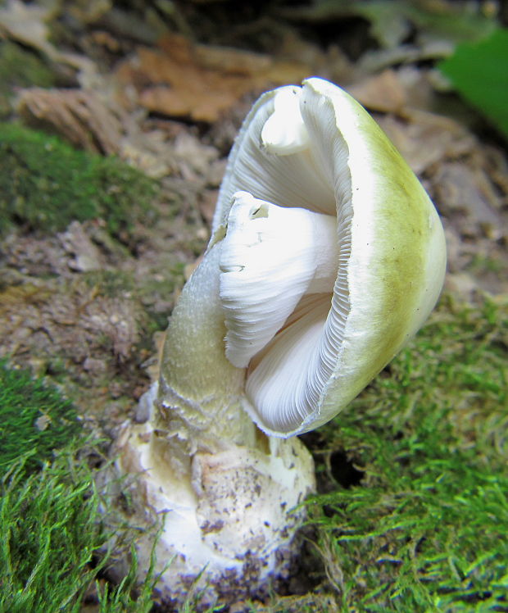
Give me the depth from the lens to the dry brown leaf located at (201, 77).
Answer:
235 mm
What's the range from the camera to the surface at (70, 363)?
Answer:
144 mm
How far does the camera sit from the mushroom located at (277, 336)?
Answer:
130 mm
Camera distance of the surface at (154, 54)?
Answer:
237 mm
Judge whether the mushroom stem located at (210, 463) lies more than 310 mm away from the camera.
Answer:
No
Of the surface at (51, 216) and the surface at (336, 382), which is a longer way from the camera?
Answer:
The surface at (51, 216)
